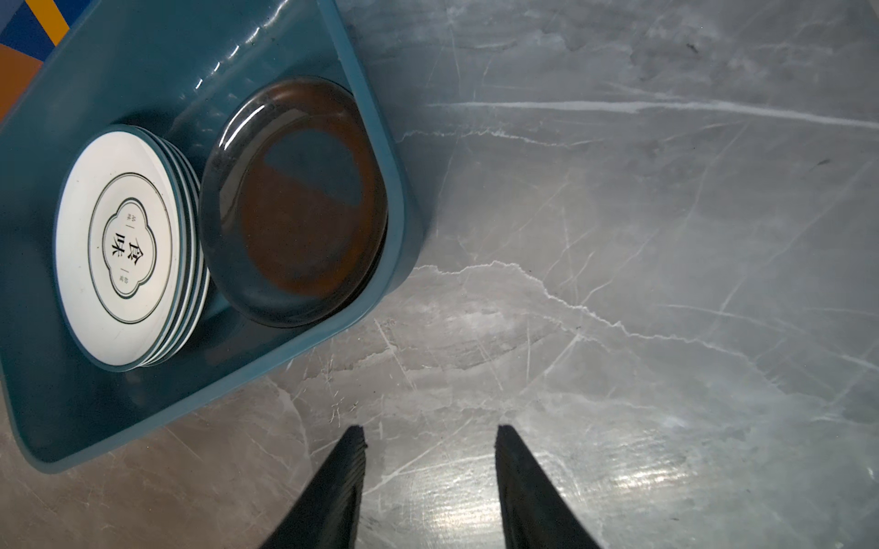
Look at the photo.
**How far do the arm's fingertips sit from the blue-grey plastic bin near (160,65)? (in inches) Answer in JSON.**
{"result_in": 12.6}

